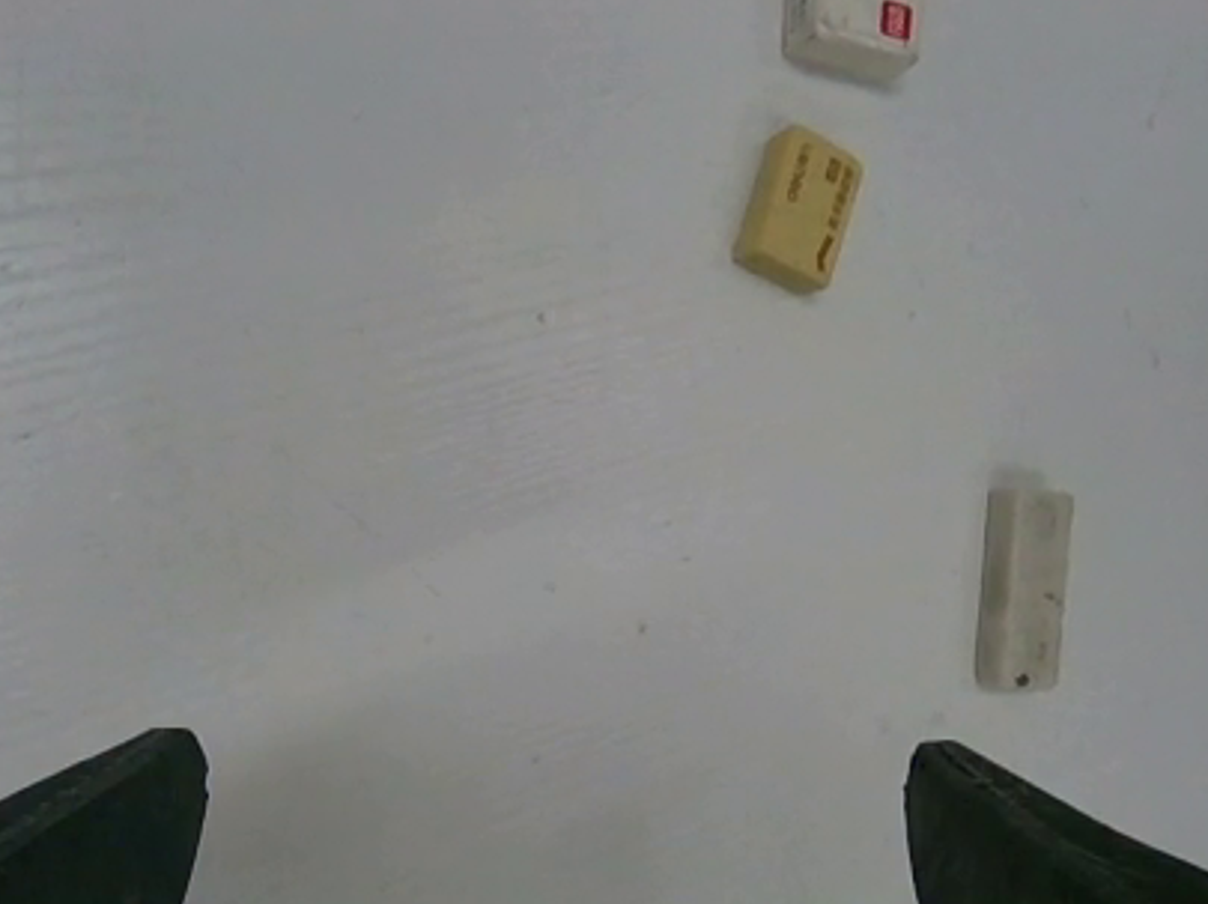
The yellowish eraser located at (791, 237) is approximately 2.4 centimeters in width.
From one end to the other, the yellowish eraser located at (791, 237) is roughly 3.4 centimeters.
